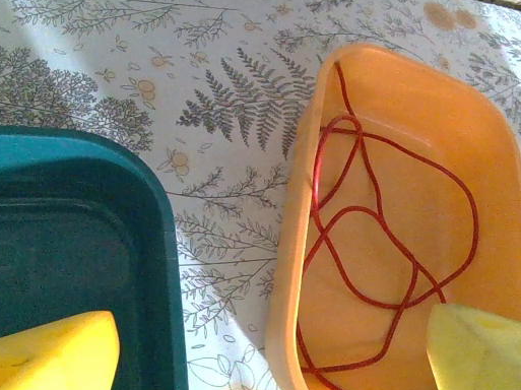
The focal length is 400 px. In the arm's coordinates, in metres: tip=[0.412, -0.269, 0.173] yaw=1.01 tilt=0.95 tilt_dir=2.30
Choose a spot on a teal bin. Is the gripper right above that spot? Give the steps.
Teal bin: at (56, 229)
Where the gripper would land: (176, 353)
Error right in the picture ≈ -0.072 m
Error up in the picture ≈ 0.064 m
Picture right, in the arm's axes = (cos(yaw), sin(yaw)) = (cos(1.01), sin(1.01)) = (0.532, 0.847)
Picture up, in the arm's axes = (-sin(yaw), cos(yaw)) = (-0.847, 0.532)
Move = error right · picture right + error up · picture up = -0.072 · (0.532, 0.847) + 0.064 · (-0.847, 0.532) = (-0.093, -0.027) m
Target = tip + move = (0.412, -0.269) + (-0.093, -0.027) = (0.319, -0.296) m
Length of the move = √((-0.093)² + (-0.027)²) = 0.097 m
Lined up (within 0.02 m)? 0.097 ≥ 0.02, so no
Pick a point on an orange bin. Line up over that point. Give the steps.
Orange bin: at (408, 104)
Where the gripper would land: (176, 353)
Error right in the picture ≈ 0.160 m
Error up in the picture ≈ 0.180 m
Picture right, in the arm's axes = (cos(yaw), sin(yaw)) = (cos(1.01), sin(1.01)) = (0.532, 0.847)
Picture up, in the arm's axes = (-sin(yaw), cos(yaw)) = (-0.847, 0.532)
Move = error right · picture right + error up · picture up = 0.160 · (0.532, 0.847) + 0.180 · (-0.847, 0.532) = (-0.067, 0.231) m
Target = tip + move = (0.412, -0.269) + (-0.067, 0.231) = (0.345, -0.038) m
Length of the move = √((-0.067)² + 0.231²) = 0.241 m
Lined up before moving (within 0.02 m)? 0.241 ≥ 0.02, so no
